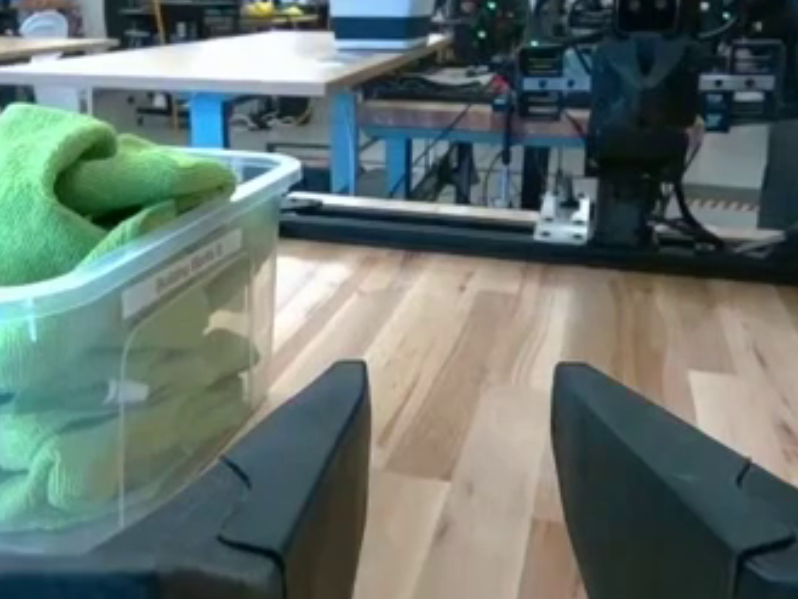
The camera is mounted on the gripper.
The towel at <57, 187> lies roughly 27.6 cm from the fingertips.
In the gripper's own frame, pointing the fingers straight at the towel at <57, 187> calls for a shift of 15.6 cm to the left and 2.6 cm down.
